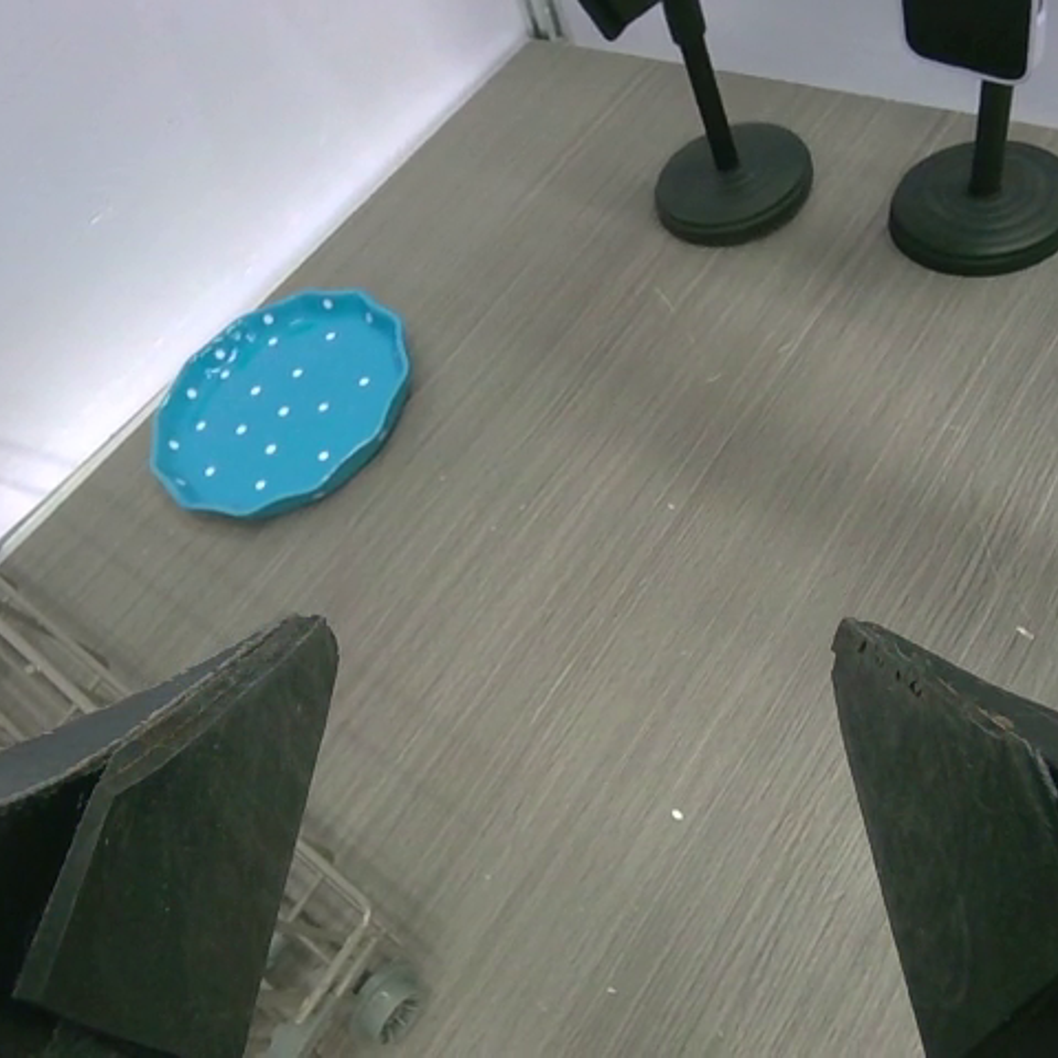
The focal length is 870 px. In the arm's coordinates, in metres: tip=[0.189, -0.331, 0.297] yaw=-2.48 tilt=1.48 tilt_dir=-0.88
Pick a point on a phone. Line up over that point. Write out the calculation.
Phone: pixel (992, 38)
Where the gripper would land: (751, 930)
Offset right in the picture: about 0.176 m
Offset up in the picture: about 0.375 m
Picture right, in the arm's axes = (cos(yaw), sin(yaw)) = (cos(-2.48), sin(-2.48)) = (-0.789, -0.614)
Picture up, in the arm's axes = (-sin(yaw), cos(yaw)) = (0.614, -0.789)
Move = offset right * picture right + offset up * picture up = 0.176 * (-0.789, -0.614) + 0.375 * (0.614, -0.789) = (0.091, -0.404) m
Target = tip + move = (0.189, -0.331) + (0.091, -0.404) = (0.280, -0.735) m
Distance to move = sqrt(0.091^2 + (-0.404)^2) = 0.414 m
Lined up before the move (within 0.02 m)? 0.414 >= 0.02, so no
